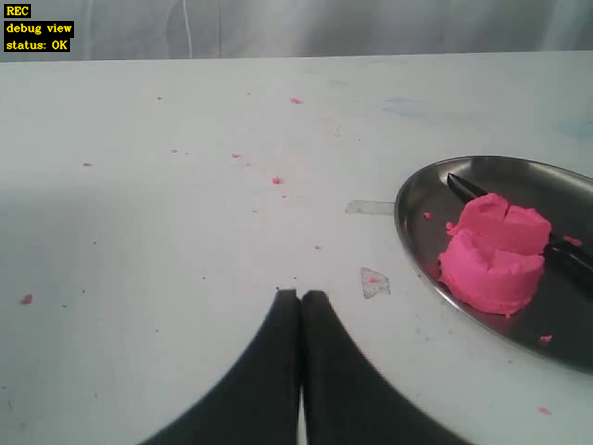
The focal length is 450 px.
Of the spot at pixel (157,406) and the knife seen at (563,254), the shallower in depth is the spot at pixel (157,406).
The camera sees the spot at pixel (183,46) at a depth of 69.7 centimeters.
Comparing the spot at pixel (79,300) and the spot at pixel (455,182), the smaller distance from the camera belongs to the spot at pixel (79,300).
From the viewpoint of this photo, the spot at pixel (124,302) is 31.0 centimeters away.
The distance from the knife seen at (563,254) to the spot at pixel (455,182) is 11.6 centimeters.
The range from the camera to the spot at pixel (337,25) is 73.1 centimeters.
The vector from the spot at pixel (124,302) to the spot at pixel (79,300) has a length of 3.0 centimeters.
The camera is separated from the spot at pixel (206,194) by 41.4 centimeters.
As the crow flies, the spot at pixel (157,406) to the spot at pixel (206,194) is 19.9 centimeters.
